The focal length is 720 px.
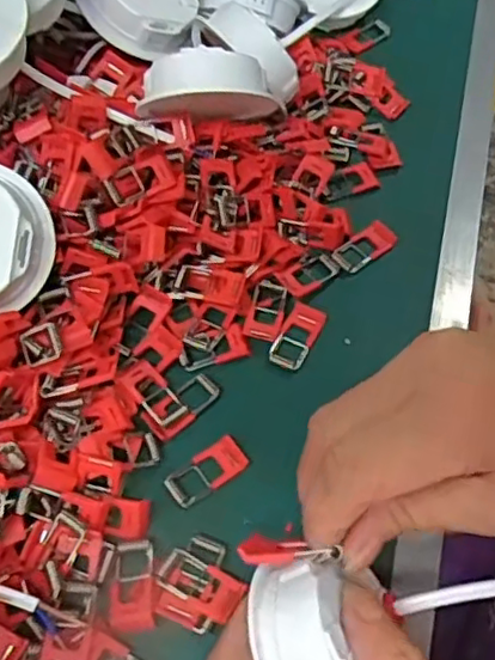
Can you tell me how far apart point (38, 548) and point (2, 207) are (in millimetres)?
144

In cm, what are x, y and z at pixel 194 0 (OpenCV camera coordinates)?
(-3.0, -19.3, 42.7)

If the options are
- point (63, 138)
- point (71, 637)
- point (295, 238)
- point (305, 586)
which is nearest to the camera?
point (305, 586)

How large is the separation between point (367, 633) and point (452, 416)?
0.072m

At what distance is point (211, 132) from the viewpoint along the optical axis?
1.282ft

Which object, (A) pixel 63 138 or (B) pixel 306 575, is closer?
(B) pixel 306 575

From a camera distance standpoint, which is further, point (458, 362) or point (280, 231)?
point (280, 231)

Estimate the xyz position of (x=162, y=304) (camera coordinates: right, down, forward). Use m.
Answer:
(-0.042, -0.013, 0.363)

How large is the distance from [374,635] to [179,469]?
0.446ft

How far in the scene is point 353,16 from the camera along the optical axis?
472 mm

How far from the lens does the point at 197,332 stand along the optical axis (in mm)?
367

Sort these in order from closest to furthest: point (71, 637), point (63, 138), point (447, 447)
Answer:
point (447, 447) → point (71, 637) → point (63, 138)

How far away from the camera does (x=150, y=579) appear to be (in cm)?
30.4

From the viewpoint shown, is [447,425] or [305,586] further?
[305,586]

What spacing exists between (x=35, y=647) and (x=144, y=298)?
0.164 meters

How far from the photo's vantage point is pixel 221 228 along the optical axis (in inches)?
14.67

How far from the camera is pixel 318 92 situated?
44.1 cm

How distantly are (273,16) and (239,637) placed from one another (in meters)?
0.351

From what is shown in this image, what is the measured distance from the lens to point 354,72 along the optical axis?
0.447 meters

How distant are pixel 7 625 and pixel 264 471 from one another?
0.122 meters

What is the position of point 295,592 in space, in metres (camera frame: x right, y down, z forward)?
(0.016, 0.084, 0.230)

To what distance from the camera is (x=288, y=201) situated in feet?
1.277

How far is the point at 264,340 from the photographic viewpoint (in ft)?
1.187
